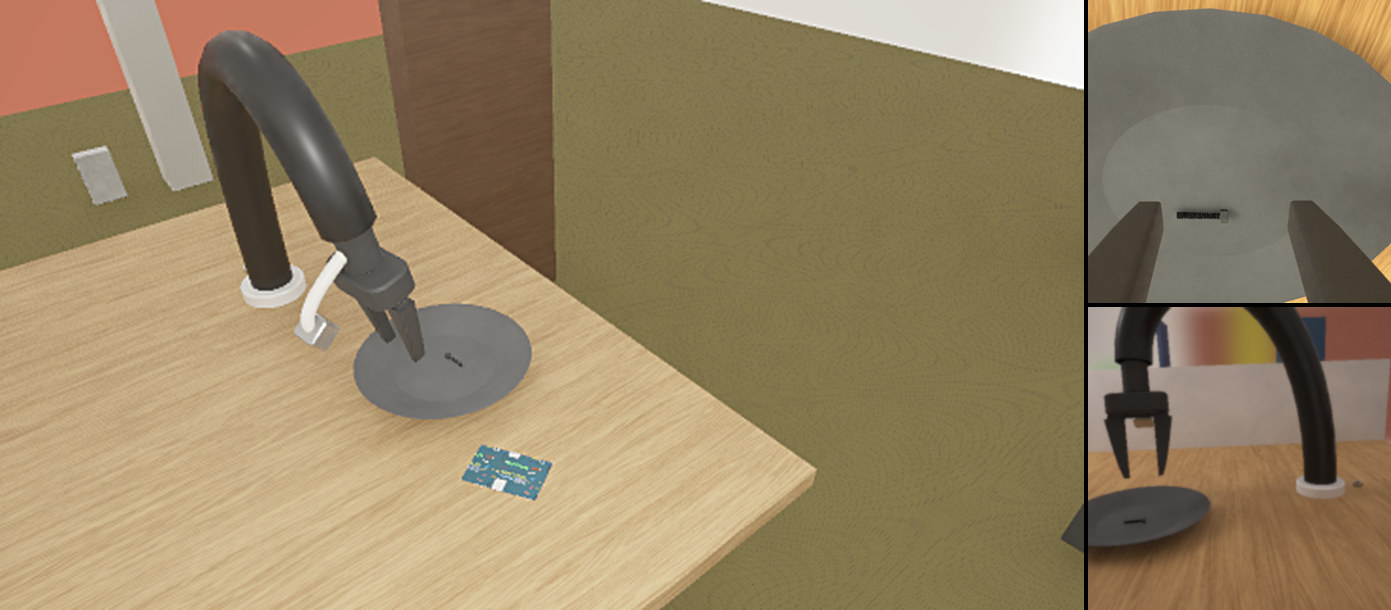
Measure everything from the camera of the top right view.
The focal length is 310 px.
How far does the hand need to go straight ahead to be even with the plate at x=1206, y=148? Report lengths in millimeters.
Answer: ~56 millimeters
